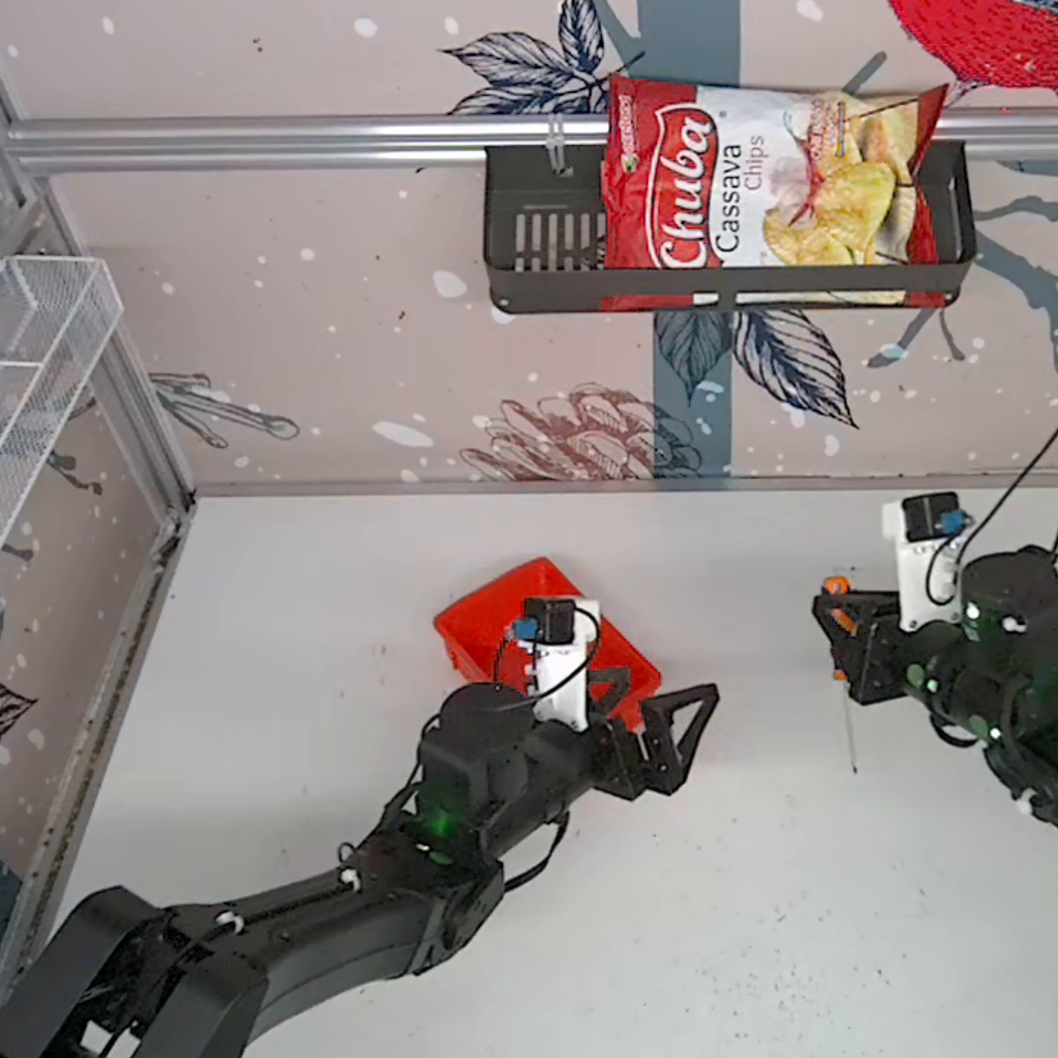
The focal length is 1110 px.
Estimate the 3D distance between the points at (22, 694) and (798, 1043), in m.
0.74
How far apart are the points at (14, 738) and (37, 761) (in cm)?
4.9
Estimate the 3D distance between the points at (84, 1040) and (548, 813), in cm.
31.3
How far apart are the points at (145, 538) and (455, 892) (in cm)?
77.3
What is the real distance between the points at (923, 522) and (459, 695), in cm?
32.3
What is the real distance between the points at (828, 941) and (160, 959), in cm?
56.3
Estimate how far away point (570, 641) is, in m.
0.76
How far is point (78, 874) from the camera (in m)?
0.95
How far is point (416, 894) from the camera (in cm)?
62.7
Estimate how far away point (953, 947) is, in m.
0.90
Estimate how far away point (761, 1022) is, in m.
0.86
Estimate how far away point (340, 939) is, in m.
0.56
